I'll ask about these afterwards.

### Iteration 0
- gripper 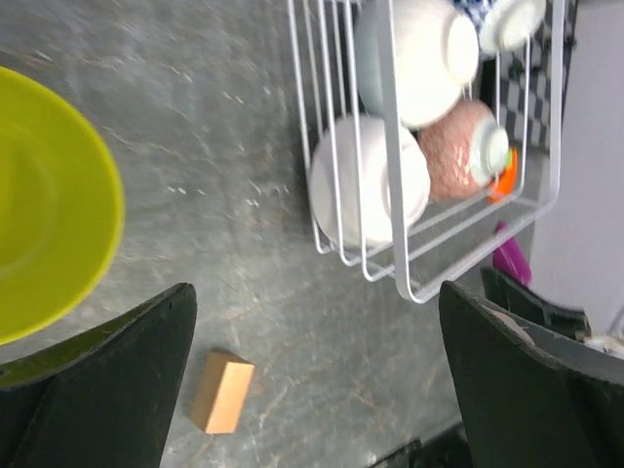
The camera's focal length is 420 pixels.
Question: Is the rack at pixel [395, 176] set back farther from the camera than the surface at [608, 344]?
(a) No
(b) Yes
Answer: (a)

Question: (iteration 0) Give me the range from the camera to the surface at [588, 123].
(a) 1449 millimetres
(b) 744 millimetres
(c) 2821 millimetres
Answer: (b)

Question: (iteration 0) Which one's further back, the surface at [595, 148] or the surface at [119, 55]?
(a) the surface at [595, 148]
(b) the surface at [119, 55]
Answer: (a)


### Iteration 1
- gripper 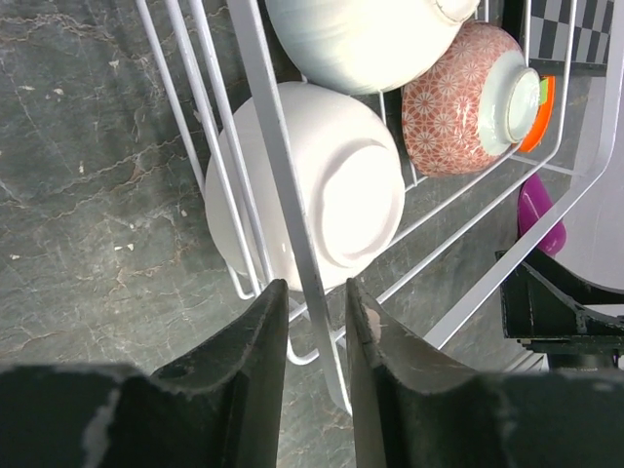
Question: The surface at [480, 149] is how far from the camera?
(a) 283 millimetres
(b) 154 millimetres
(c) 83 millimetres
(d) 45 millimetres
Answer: (a)


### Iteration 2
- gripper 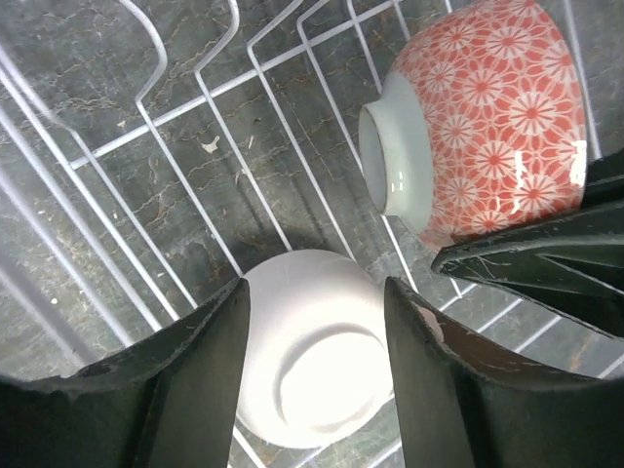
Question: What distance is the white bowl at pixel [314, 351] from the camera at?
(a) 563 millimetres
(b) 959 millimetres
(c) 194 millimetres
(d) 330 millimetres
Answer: (c)

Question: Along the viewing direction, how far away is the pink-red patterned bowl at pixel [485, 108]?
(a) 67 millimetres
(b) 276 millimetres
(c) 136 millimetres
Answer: (c)

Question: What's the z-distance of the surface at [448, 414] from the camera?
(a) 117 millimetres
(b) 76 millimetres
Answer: (b)

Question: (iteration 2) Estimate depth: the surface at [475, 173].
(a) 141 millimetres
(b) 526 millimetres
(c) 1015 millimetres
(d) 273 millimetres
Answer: (a)

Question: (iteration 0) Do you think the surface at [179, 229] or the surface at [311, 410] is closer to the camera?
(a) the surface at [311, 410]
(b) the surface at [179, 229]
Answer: (b)

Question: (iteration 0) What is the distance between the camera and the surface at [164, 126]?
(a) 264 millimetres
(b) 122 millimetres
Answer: (a)

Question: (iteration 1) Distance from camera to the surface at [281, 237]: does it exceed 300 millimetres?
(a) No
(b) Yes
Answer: (a)

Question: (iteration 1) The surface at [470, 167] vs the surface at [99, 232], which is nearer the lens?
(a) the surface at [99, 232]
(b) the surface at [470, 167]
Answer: (a)

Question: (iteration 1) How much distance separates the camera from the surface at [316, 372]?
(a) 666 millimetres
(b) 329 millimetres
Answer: (b)

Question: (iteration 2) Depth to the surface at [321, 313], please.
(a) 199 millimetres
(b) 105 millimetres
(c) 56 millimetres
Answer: (a)

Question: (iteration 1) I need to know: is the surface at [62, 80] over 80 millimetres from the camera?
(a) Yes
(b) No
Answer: (a)

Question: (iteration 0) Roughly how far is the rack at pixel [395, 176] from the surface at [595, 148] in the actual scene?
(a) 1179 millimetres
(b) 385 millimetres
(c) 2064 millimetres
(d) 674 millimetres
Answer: (d)

